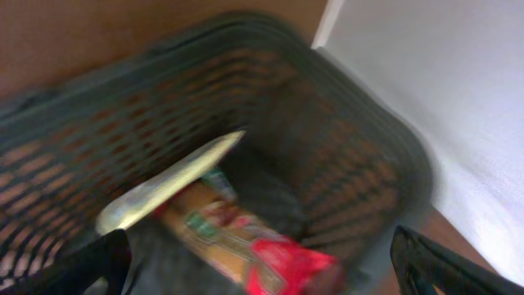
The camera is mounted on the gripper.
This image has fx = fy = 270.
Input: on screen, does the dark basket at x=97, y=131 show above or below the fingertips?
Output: above
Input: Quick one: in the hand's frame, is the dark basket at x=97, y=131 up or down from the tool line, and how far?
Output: 3.8 centimetres down
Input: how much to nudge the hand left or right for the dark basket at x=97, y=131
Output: 18.1 centimetres left
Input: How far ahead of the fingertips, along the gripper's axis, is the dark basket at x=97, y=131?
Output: around 19.6 centimetres
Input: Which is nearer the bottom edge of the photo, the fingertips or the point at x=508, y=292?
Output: the point at x=508, y=292
